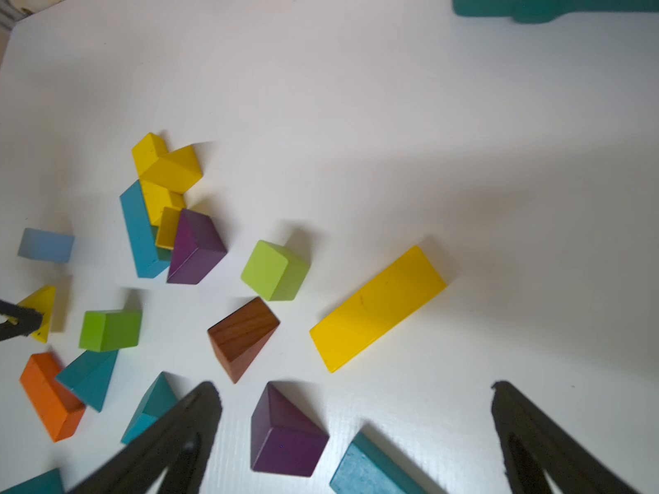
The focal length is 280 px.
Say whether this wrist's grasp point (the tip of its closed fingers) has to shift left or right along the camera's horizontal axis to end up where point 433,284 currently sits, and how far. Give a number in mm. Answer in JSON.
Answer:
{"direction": "right", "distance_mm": 55}

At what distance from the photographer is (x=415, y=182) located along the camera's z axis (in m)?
0.191

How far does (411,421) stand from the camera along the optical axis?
0.170 metres

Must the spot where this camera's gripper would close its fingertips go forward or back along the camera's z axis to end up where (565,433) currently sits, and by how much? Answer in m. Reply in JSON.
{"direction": "back", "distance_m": 0.027}

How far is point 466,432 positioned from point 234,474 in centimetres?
16.9

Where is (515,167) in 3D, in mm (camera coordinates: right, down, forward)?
(119, -47, 166)

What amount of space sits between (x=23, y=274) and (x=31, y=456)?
0.628 feet

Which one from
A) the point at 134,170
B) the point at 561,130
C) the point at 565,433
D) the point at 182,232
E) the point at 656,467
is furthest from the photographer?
the point at 134,170

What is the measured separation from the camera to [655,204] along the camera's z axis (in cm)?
13.6

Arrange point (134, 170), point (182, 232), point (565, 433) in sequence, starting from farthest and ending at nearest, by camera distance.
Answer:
1. point (134, 170)
2. point (182, 232)
3. point (565, 433)

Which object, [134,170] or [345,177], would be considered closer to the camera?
[345,177]

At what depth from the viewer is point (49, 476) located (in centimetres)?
28.8

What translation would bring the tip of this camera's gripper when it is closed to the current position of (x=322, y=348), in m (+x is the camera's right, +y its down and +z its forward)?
(-0.012, 0.013, 0.088)

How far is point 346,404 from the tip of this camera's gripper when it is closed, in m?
0.105

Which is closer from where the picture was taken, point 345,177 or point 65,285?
point 345,177

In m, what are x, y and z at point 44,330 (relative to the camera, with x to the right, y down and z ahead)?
(-0.310, 0.085, 0.332)

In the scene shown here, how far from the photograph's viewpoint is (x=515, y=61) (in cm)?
17.5

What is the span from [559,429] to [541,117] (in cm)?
17.1

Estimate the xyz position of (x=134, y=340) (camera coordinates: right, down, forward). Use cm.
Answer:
(-17.9, 8.1, 27.3)

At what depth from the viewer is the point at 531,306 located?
0.153m

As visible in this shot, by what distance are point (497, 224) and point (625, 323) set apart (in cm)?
7.8

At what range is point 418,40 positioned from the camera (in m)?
0.206

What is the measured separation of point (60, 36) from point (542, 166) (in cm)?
65.5

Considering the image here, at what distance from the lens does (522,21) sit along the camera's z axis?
6.86 inches

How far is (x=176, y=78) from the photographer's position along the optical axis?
1.041ft

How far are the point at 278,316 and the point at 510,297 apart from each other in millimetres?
160

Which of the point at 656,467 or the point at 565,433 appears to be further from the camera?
the point at 656,467
